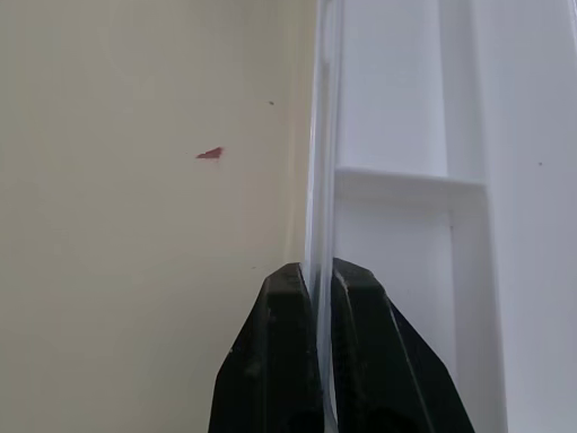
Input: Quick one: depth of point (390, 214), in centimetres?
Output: 11.0 cm
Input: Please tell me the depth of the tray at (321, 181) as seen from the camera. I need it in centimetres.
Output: 10.9 cm
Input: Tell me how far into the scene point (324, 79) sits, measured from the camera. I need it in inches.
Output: 4.6 in
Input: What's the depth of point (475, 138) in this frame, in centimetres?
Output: 12.0 cm
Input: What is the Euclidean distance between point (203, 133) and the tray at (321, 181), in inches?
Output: 1.5 in
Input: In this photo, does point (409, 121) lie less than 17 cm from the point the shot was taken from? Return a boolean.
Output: true
